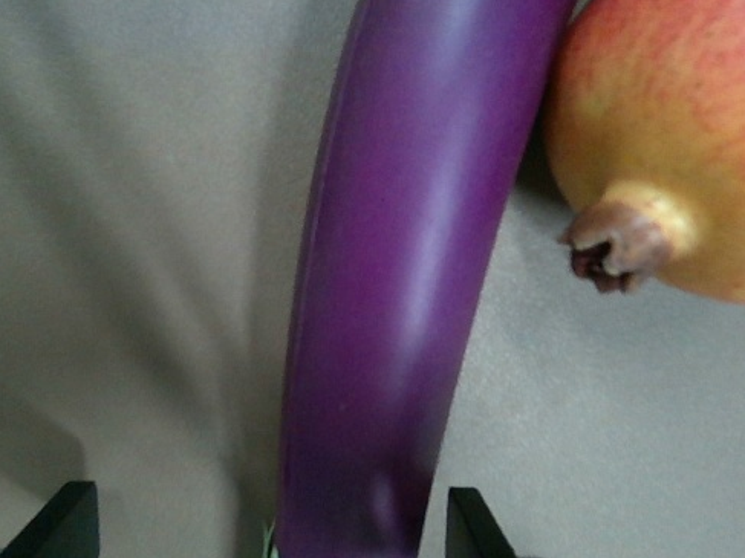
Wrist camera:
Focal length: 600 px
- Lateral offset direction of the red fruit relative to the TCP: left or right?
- Right.
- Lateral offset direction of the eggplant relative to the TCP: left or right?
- Right.
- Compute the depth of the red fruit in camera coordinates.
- 9.0 centimeters.
